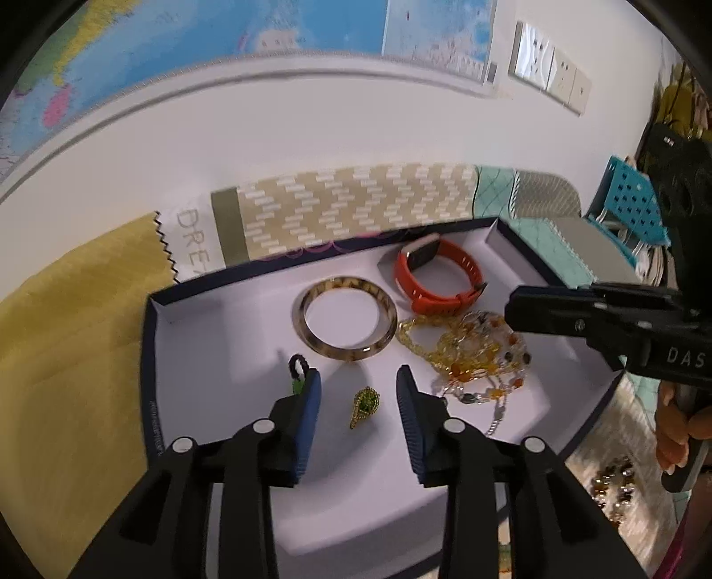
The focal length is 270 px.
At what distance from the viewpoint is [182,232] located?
187 mm

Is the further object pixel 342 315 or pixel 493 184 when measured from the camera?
pixel 493 184

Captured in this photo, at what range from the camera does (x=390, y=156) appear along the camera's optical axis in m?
0.24

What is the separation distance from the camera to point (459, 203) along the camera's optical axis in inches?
11.82

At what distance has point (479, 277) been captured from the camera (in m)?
0.19

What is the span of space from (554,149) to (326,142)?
40.9 cm

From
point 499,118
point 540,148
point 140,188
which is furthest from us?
point 540,148

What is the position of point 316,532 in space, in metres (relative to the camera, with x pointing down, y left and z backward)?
(0.107, 0.019, -0.097)

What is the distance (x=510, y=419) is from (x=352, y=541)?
4.51 inches

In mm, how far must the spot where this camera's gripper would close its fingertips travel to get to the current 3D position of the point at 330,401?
23

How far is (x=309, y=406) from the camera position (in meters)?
0.09

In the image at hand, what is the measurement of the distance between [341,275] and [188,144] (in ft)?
0.54

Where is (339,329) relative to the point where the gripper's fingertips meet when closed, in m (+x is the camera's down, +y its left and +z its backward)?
(-0.021, 0.011, -0.037)

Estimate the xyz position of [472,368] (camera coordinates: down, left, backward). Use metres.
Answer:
(0.037, -0.070, -0.152)

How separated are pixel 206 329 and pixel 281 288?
5.8 cm

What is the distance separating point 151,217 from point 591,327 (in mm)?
299

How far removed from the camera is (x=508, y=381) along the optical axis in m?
0.15

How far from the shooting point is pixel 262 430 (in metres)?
0.07

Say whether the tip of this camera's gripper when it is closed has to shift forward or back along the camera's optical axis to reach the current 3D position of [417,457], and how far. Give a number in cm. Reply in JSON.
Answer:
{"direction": "back", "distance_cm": 5.7}

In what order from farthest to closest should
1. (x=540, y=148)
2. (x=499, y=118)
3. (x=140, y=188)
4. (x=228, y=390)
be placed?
(x=540, y=148) > (x=499, y=118) > (x=140, y=188) > (x=228, y=390)

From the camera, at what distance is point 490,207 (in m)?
0.33

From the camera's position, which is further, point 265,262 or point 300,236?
point 300,236

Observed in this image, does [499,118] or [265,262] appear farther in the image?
[499,118]

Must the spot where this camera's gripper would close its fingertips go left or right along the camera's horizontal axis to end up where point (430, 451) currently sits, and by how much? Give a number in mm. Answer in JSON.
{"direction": "right", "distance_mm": 22}

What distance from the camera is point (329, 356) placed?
0.15 meters

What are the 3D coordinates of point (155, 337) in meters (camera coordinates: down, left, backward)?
(0.018, 0.122, -0.131)

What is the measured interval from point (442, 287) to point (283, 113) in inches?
7.56
